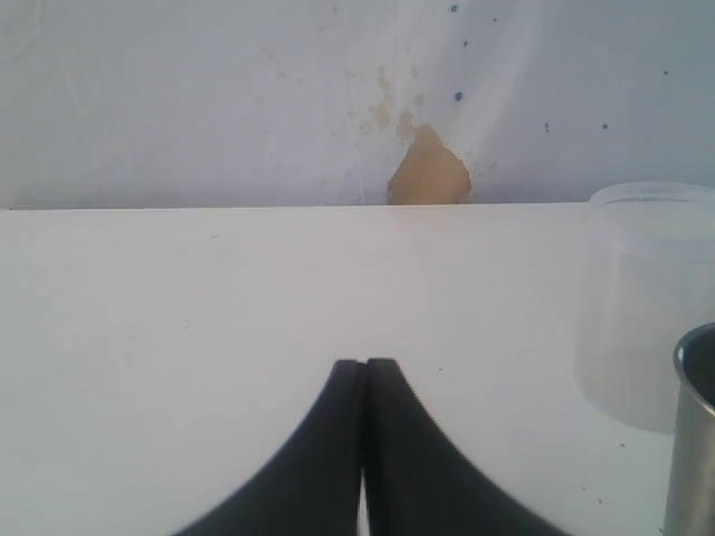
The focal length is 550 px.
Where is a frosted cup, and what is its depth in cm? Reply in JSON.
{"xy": [647, 302], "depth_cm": 32.7}
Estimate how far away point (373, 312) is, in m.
0.50
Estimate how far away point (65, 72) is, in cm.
70.5
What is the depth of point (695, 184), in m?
0.73
